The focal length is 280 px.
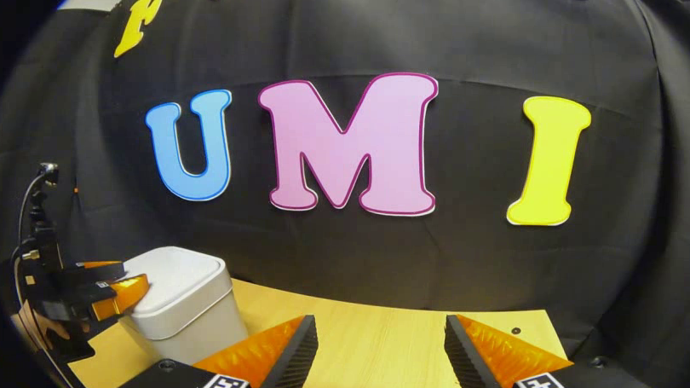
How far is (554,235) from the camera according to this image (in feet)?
1.551

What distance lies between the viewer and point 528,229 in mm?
487

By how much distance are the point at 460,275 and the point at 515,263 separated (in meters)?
0.140

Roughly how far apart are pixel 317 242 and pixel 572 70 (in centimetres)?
72.8

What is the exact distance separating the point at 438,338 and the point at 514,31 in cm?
76.8

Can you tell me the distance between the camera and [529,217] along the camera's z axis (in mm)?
477

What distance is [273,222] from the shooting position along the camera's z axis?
64.8cm

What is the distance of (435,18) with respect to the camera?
0.392 m

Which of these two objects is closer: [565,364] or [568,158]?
[565,364]

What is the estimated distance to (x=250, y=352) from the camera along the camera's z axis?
97 millimetres

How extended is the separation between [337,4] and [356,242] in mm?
593

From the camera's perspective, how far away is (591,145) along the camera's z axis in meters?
0.384

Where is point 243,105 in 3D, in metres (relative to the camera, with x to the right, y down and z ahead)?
(-0.230, -0.223, 0.545)

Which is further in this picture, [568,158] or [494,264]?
[494,264]

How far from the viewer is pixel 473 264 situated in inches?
21.75

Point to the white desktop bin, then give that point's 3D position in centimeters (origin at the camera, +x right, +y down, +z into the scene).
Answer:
[183, 309], at (-24.6, 18.6, 31.6)

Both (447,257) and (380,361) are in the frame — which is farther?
(447,257)

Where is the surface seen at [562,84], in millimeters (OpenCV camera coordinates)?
(418, -257, 364)
